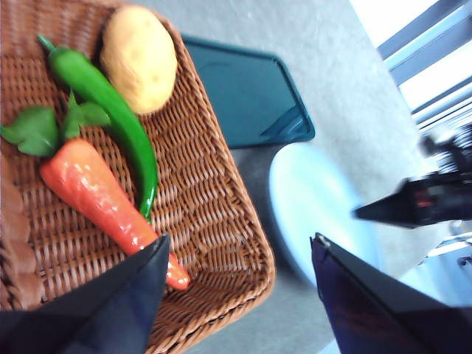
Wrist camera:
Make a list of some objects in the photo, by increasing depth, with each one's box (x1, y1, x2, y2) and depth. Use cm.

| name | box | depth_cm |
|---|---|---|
| orange carrot | [41, 139, 190, 289] | 23.4 |
| green chili pepper | [38, 35, 159, 218] | 27.1 |
| yellow potato | [100, 5, 177, 114] | 28.3 |
| brown wicker basket | [0, 0, 275, 353] | 31.4 |
| light blue plate | [269, 142, 381, 286] | 47.4 |
| dark green tray | [183, 35, 315, 148] | 48.6 |

